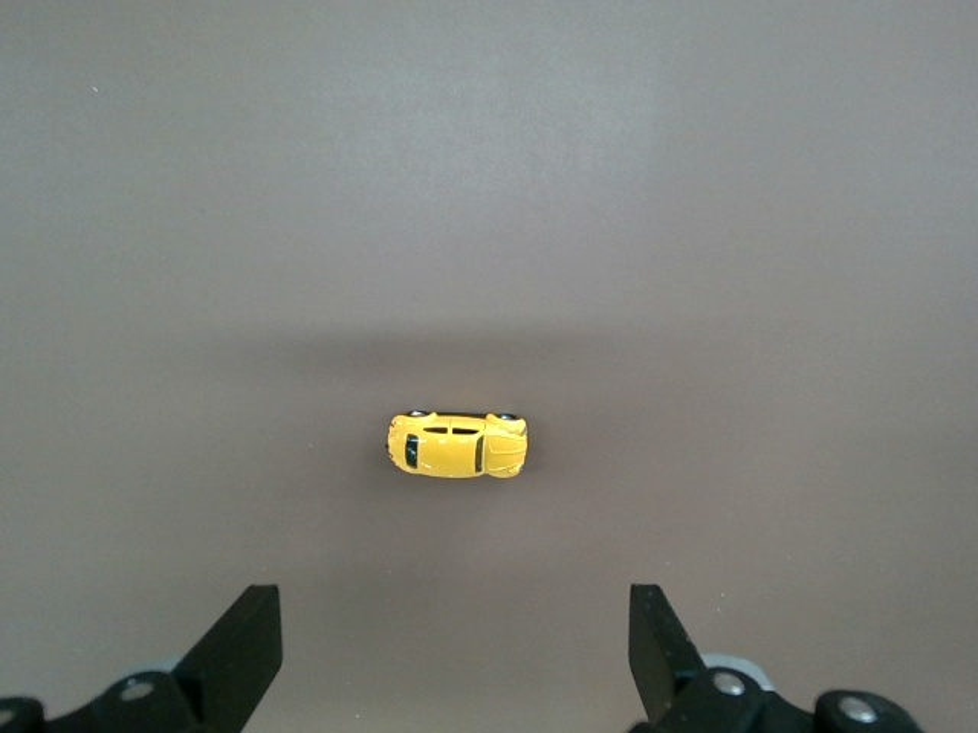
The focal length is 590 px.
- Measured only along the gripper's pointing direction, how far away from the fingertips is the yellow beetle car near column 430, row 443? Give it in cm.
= 25.3
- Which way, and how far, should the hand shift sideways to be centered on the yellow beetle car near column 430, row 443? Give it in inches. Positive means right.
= -1.4
